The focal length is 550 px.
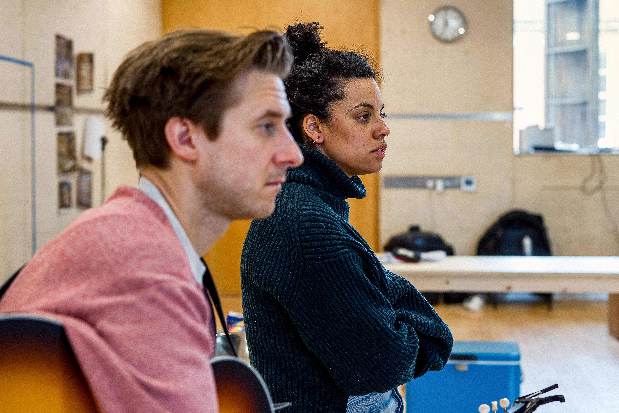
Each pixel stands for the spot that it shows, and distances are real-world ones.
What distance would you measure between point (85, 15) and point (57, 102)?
677 mm

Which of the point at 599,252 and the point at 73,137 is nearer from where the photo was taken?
the point at 73,137

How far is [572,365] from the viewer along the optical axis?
11.0 ft

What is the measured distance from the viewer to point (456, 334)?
12.9 ft

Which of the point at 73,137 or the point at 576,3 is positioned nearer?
the point at 73,137

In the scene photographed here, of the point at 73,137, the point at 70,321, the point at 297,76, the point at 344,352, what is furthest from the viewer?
the point at 73,137

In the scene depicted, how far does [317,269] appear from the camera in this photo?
41.2 inches

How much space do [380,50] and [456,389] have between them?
3.26 metres

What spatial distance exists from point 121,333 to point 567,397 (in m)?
2.92

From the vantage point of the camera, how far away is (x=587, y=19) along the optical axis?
4877 millimetres

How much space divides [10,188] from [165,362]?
258cm

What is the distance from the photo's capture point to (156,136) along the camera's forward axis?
2.31ft

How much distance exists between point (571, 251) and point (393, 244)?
1599 millimetres

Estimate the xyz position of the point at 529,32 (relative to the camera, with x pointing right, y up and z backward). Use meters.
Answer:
(2.01, 1.59, -4.98)

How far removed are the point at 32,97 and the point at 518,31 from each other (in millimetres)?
4094

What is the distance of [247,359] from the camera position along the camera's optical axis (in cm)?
173

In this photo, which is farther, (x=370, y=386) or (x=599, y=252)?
(x=599, y=252)

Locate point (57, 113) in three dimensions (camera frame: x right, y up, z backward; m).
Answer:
(-1.45, 0.53, -3.14)

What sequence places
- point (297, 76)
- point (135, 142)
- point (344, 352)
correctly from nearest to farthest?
point (135, 142)
point (344, 352)
point (297, 76)

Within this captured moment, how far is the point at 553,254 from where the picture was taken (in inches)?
189

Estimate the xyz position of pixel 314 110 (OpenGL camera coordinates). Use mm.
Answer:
(11, 232, -1318)

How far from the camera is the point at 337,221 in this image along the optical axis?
3.67 ft

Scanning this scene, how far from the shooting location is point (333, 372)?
42.8 inches
